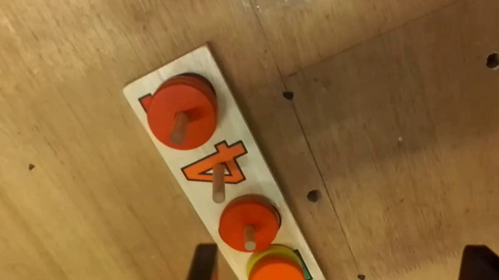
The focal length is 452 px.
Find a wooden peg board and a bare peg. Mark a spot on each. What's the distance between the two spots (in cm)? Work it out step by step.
Wooden peg board: at (262, 177), depth ≈ 27.9 cm
Bare peg: at (219, 183), depth ≈ 26.5 cm
Gap in the image plane ≈ 2.6 cm
Depth gap = 27.9 - 26.5 = 1.4 cm
Distance = √(gap in the image plane² + depth gap²) = √(2.6² + 1.4²) = 3.0 cm
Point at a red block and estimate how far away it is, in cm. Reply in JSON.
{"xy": [250, 223], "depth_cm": 27.8}
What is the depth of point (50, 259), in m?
0.309
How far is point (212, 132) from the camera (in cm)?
24.7
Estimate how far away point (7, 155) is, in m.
0.274
